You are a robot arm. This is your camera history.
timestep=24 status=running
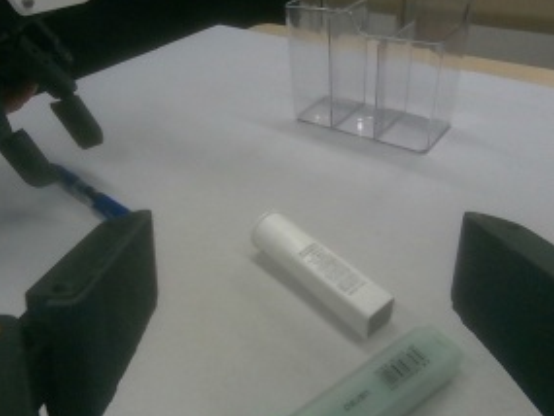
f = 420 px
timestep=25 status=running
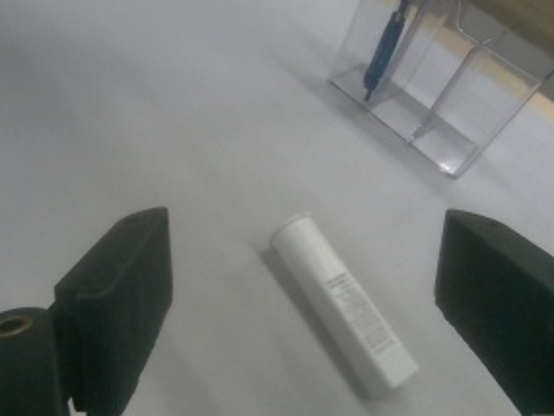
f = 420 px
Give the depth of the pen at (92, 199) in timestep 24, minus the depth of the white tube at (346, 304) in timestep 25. 5 inches
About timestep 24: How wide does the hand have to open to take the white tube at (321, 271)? 1 inch
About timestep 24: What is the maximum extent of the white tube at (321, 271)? 3 inches
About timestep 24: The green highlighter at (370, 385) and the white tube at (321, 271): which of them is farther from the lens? the white tube
